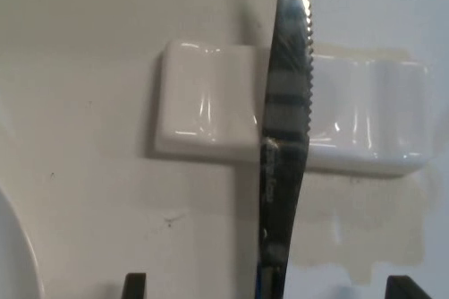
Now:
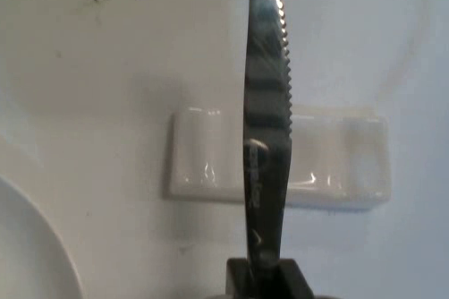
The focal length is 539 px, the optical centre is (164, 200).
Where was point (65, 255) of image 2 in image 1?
[21, 225]
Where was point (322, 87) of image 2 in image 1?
[346, 23]
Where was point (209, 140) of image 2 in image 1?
[206, 84]
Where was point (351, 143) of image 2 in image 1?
[383, 91]
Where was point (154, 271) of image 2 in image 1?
[134, 248]
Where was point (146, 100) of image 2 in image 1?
[127, 34]
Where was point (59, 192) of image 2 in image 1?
[16, 148]
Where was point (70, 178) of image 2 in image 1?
[30, 130]
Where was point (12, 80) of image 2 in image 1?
out of view
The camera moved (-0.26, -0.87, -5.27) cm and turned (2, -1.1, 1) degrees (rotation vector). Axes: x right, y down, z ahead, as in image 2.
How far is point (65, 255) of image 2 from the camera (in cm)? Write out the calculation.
In image 1: (21, 225)
Lens distortion: small
Without the rotation = (21, 225) rotated by (-2, 1.1, -1) degrees = (32, 246)
Parallax in x = 32 - 65 = -33 px
Pixels from centre = 32 - 164 = -132 px
Depth = (focal length * move right - pixels from centre * move ahead) / parallax = (539 * (-0.26) - (-132) * (-5.27)) / (-33) = (-140.14 - 695.64) / (-33) = -835.78 / (-33) = 25.3 cm
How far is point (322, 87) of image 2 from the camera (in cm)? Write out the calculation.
In image 1: (346, 23)
Lens distortion: small
Without the rotation = (346, 23) rotated by (-2, 1.1, -1) degrees = (353, 39)
Parallax in y = 39 - 87 = -48 px
Pixels from centre = 39 - 200 = -161 px
Depth = (focal length * move down - pixels from centre * move ahead) / parallax = (539 * (-0.87) - (-161) * (-5.27)) / (-48) = (-468.93 - 848.47) / (-48) = -1317.4 / (-48) = 27.4 cm
